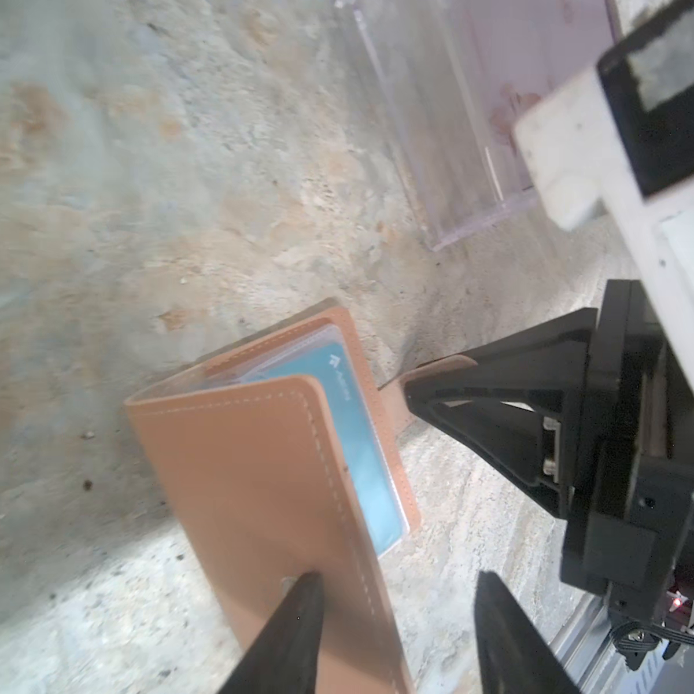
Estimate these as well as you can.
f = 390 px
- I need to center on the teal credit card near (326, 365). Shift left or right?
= left
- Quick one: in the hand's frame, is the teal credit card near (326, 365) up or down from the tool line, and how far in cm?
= 1.9 up
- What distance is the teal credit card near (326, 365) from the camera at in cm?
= 15.3
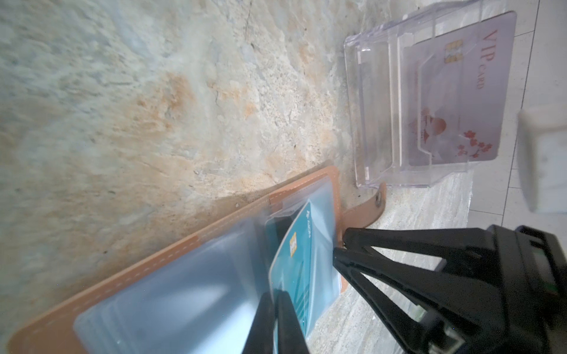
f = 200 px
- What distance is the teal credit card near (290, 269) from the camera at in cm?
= 10.7
